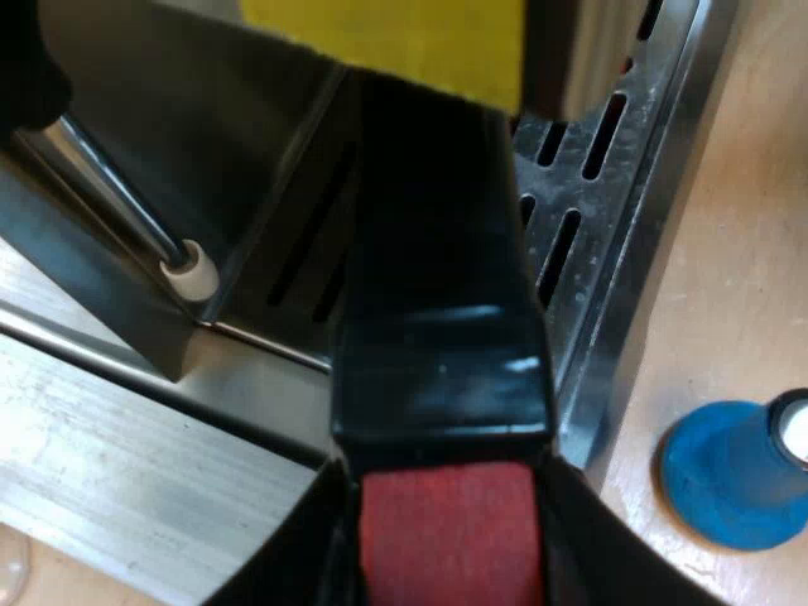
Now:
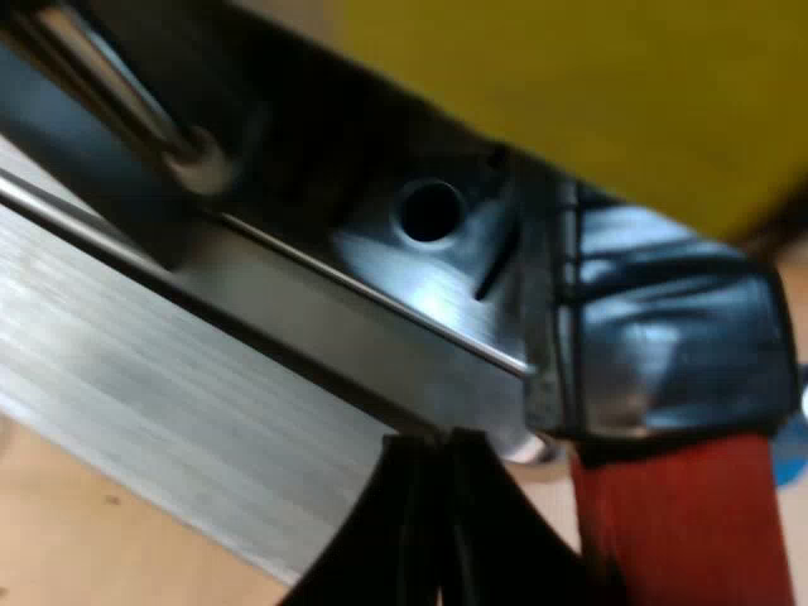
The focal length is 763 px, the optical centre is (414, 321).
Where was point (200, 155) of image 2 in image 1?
[193, 267]
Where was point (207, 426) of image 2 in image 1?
[216, 523]
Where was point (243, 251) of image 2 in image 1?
[239, 357]
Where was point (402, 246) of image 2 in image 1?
hidden
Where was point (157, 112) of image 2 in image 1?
[152, 227]
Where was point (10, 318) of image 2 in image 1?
[31, 444]
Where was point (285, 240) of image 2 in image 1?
[277, 342]
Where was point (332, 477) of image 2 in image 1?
hidden
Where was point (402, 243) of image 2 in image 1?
hidden
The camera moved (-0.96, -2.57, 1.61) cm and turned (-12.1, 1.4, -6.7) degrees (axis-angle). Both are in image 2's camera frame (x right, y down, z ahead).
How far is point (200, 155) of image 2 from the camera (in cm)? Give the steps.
In image 1: (193, 267)
Lens distortion: small
Corrected for the turn = (193, 267) rotated by (12.1, -1.4, 6.7) degrees = (181, 71)
Parallax in y = 71 - 155 = -84 px
Pixels from centre = 71 - 321 = -250 px
Depth = (focal length × move down - pixels from centre × move ahead) / parallax = (763 × (-2.57) - (-250) × 1.61) / (-84) = (-1960.91 - (-402.5)) / (-84) = -1558.41 / (-84) = 18.6 cm
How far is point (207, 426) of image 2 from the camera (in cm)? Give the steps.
In image 1: (216, 523)
Lens distortion: small
Corrected for the turn = (216, 523) rotated by (12.1, -1.4, 6.7) degrees = (190, 334)
Parallax in y = 334 - 426 = -92 px
Pixels from centre = 334 - 321 = 13 px
Depth = (focal length × move down - pixels from centre × move ahead) / parallax = (763 × (-2.57) - 13 × 1.61) / (-92) = (-1960.91 - 20.93) / (-92) = -1981.84 / (-92) = 21.5 cm
